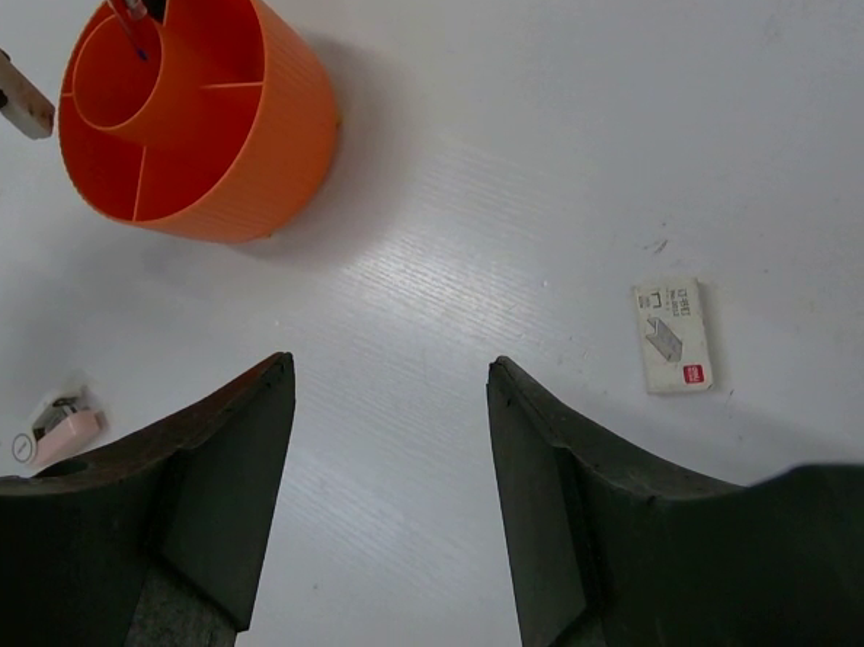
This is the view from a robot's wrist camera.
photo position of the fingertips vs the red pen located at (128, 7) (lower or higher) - Lower
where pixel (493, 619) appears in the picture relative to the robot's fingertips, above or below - Below
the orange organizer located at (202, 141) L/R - Left
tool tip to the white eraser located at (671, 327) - 18.3 cm
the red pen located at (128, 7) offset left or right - 12.9 cm to the left
